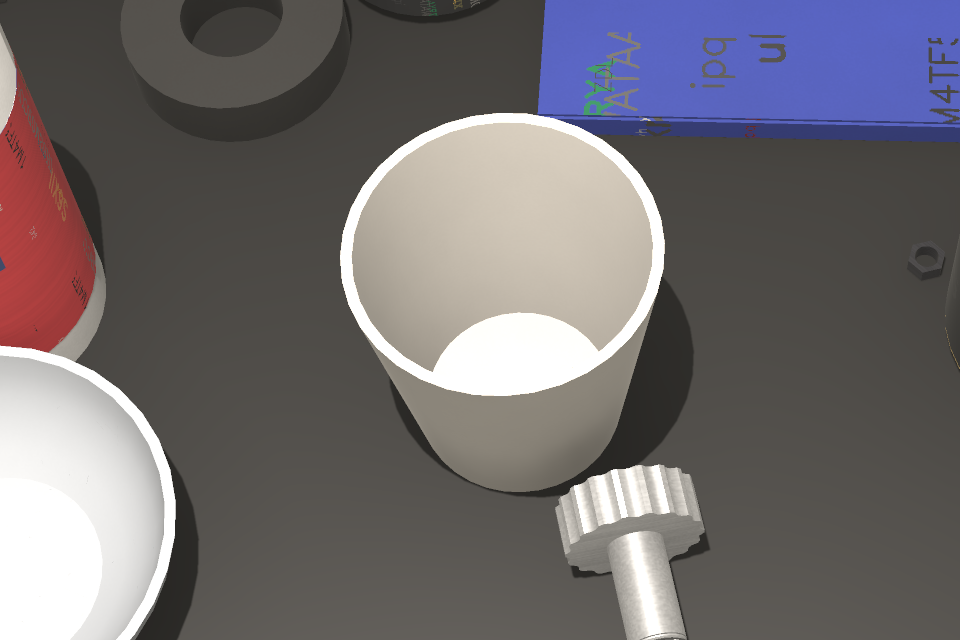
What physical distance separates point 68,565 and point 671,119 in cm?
22.2

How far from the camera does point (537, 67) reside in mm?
751

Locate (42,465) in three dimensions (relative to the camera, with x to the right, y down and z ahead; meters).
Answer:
(-0.125, 0.042, 0.691)

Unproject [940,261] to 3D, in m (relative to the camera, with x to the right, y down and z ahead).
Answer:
(0.134, -0.017, 0.703)

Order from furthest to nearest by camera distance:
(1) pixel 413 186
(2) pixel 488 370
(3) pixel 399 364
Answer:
(2) pixel 488 370
(1) pixel 413 186
(3) pixel 399 364

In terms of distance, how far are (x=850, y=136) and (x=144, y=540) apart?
24.3 centimetres

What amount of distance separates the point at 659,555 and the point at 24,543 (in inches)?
7.10

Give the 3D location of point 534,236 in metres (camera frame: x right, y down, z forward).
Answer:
(0.015, -0.023, 0.676)

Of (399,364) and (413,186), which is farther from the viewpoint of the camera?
(413,186)

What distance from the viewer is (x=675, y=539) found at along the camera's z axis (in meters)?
0.656

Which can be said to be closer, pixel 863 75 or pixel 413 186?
pixel 413 186

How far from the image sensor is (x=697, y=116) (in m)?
0.727

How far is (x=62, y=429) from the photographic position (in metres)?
0.687

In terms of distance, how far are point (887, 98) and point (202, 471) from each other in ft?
0.762

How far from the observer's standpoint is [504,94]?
74.7 cm

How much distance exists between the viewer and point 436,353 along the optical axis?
27.49 inches

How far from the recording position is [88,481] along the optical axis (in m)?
0.686

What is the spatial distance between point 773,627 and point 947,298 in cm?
10.9

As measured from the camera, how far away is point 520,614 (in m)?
0.667

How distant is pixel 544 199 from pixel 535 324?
5.4 cm

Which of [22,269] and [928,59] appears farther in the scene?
[928,59]

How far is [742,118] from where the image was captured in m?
0.726

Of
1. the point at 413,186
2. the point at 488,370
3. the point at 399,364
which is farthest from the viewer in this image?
the point at 488,370
